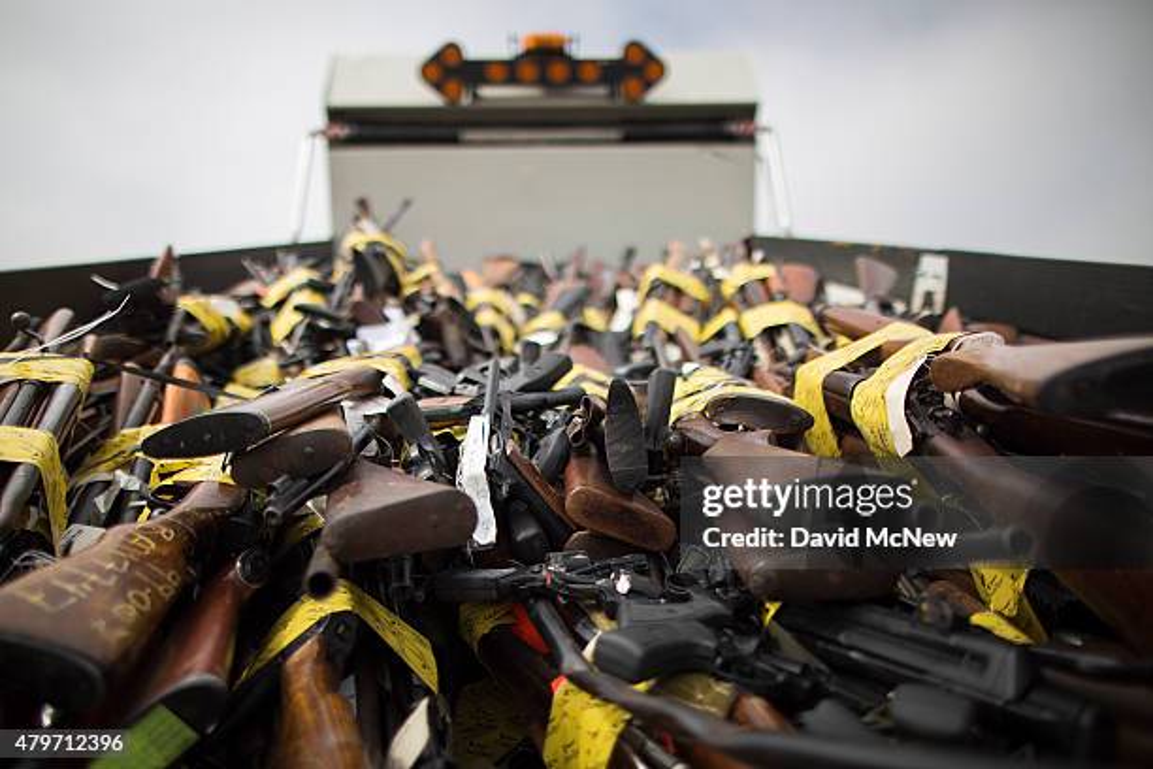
Along whichever side is longest, how long is the amber warning light in metres? 1.13 m
